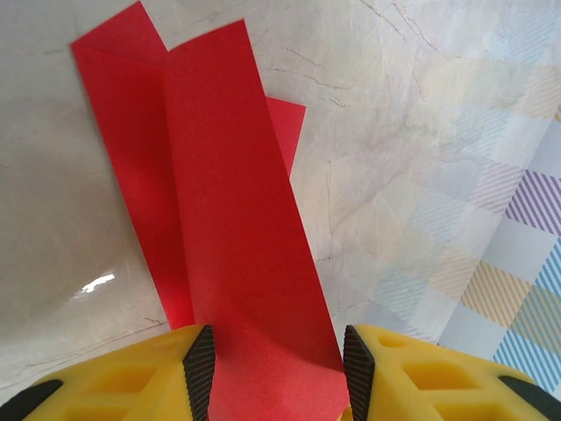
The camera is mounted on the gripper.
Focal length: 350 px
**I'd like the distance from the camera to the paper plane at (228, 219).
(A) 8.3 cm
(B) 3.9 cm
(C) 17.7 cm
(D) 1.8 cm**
A

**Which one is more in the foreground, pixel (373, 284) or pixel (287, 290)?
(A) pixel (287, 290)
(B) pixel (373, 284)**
A

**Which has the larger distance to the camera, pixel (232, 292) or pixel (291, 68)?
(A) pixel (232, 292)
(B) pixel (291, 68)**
B

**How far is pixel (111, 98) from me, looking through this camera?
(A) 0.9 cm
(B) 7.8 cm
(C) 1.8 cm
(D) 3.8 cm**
B

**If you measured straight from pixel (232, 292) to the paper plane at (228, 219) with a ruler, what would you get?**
2.0 cm

